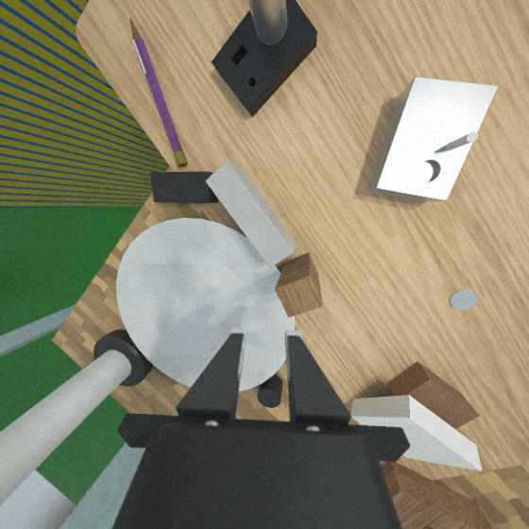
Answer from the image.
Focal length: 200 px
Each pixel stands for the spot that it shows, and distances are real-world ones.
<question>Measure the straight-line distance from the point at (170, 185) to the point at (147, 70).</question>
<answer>approximately 0.107 metres</answer>
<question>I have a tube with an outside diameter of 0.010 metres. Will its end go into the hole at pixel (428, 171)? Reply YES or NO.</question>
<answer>YES</answer>
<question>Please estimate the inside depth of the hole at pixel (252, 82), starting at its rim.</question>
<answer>approximately 0.008 metres</answer>
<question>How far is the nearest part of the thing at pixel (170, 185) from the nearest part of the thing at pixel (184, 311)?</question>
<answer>approximately 0.016 metres</answer>
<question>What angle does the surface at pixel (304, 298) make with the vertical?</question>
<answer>approximately 90 degrees</answer>
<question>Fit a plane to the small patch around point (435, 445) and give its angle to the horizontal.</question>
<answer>approximately 28 degrees</answer>
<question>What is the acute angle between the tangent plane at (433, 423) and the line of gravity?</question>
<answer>approximately 28 degrees</answer>
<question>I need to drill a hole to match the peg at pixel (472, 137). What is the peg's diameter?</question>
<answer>approximately 0.006 metres</answer>
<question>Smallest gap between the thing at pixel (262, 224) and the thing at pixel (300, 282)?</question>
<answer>approximately 0.011 metres</answer>
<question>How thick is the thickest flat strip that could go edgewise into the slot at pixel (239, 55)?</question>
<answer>approximately 0.007 metres</answer>
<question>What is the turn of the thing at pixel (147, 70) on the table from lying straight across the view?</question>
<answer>approximately 73 degrees</answer>
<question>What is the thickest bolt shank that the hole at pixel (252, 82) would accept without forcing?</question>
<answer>approximately 0.007 metres</answer>
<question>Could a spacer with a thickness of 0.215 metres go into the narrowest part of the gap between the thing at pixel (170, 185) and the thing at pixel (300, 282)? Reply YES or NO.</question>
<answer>NO</answer>
